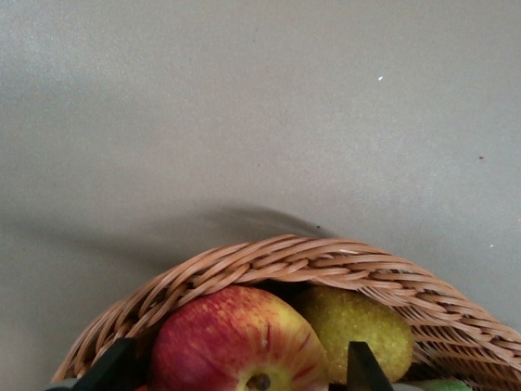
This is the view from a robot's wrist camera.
**Looking down from my wrist, is the basket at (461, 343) off to my left?**
No

**How far should the end effector advance along its axis to be level with the basket?**
About 3.4 cm

**What about the apple at (238, 375), within 8.9 cm of the jaw tips?**
Yes

